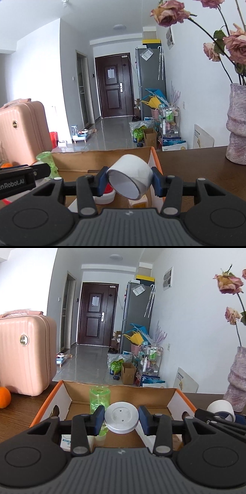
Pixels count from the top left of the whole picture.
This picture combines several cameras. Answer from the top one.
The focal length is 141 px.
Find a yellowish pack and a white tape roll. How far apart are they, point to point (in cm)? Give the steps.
Yellowish pack: pixel (139, 203), depth ≈ 22.3 cm
White tape roll: pixel (131, 176), depth ≈ 11.0 cm
Offset in the image plane ≈ 8.5 cm
Depth offset = 22.3 - 11.0 = 11.3 cm
Straight-line distance = sqrt(offset in the image plane^2 + depth offset^2) = sqrt(8.5^2 + 11.3^2) = 14.1 cm
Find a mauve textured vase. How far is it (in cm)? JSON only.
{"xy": [245, 125], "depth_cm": 29.0}
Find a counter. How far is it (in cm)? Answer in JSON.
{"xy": [205, 170], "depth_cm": 34.7}
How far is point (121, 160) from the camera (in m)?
0.127
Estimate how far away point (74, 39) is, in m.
2.602
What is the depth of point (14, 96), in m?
2.394
